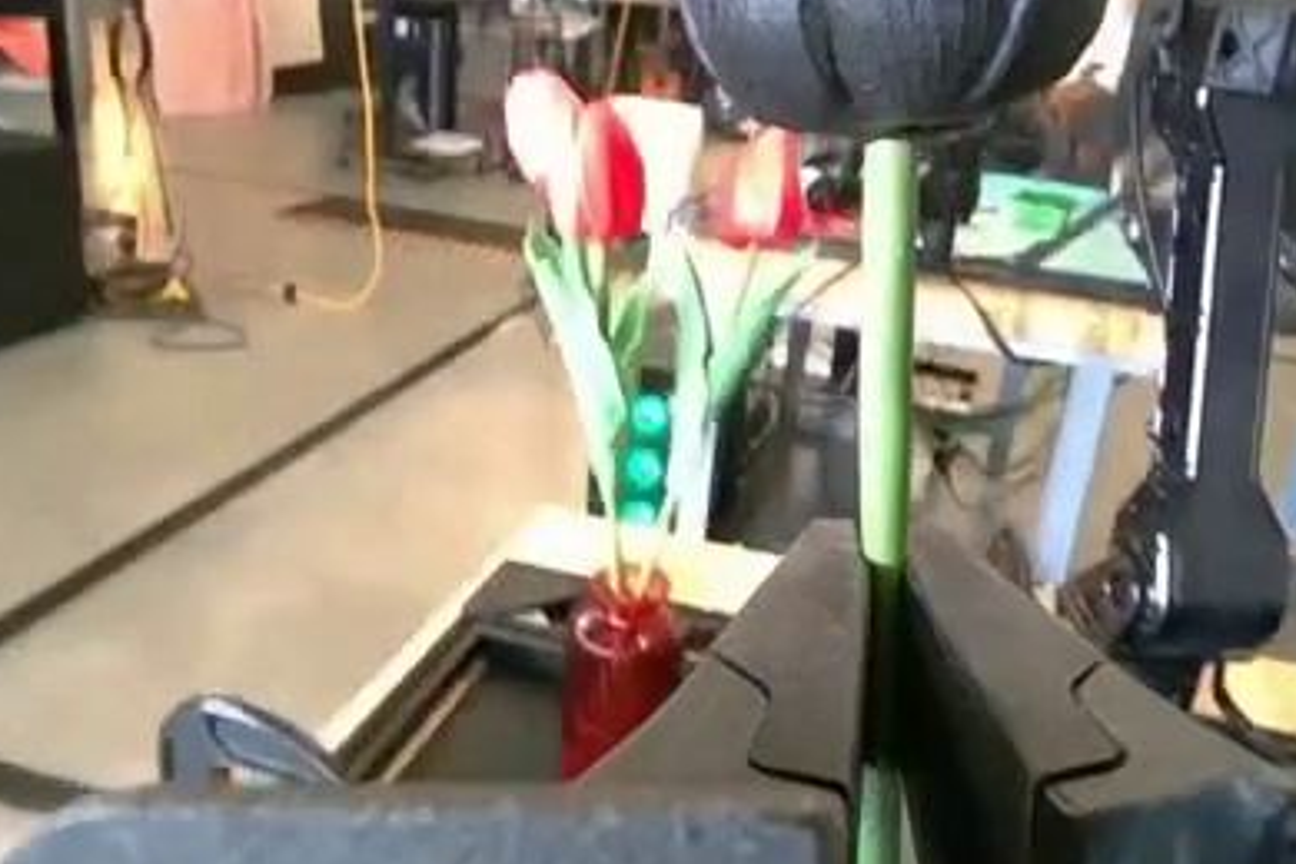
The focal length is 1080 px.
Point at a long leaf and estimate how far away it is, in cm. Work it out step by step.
Position in the image: (579, 333)
Opposite edges: (548, 233), (617, 459)
Size in pixels = √((617 - 548)² + (459 - 233)²) = 236 px
Actual size ≈ 8.6 cm
Distance from the camera = focal length · actual size / size in pixels = 1080 · 8.6 / 236 = 39.4 cm
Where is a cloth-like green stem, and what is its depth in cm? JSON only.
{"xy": [888, 161], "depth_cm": 9.4}
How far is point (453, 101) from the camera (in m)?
5.345
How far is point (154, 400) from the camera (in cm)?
288.7
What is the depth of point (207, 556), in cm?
222.4
